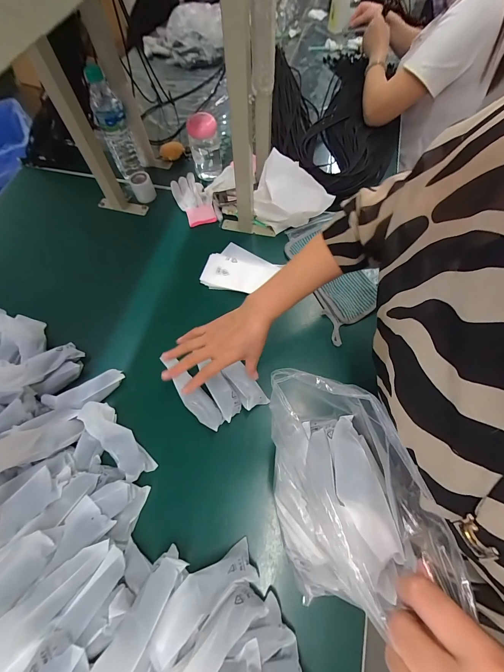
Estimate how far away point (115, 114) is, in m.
0.65
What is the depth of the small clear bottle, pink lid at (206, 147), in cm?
71.4
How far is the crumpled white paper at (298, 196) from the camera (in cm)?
62.2
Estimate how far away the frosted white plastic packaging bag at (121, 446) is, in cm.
46.1
